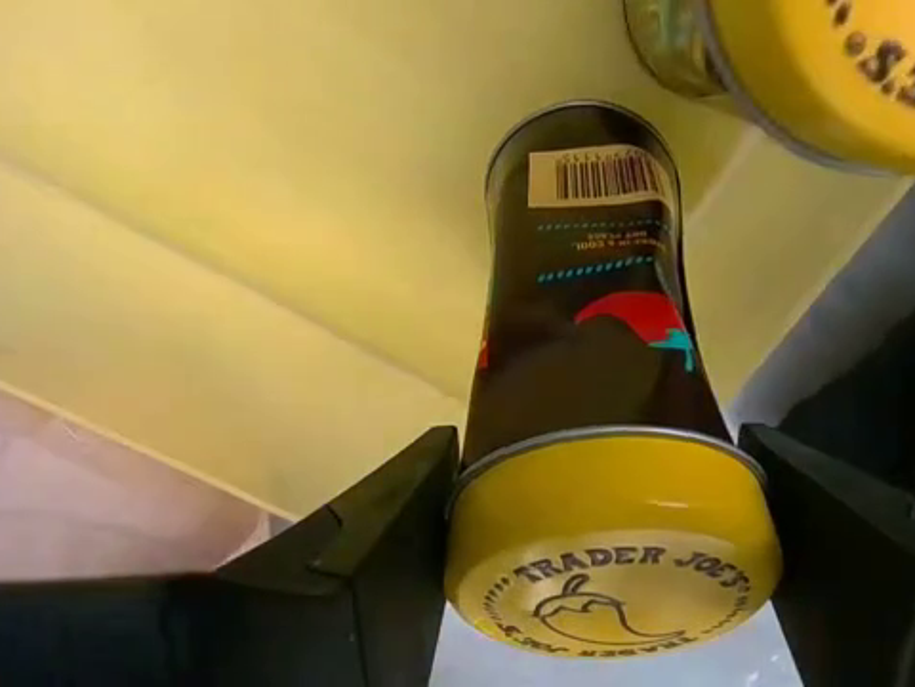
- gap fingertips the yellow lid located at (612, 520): 3.8 cm.
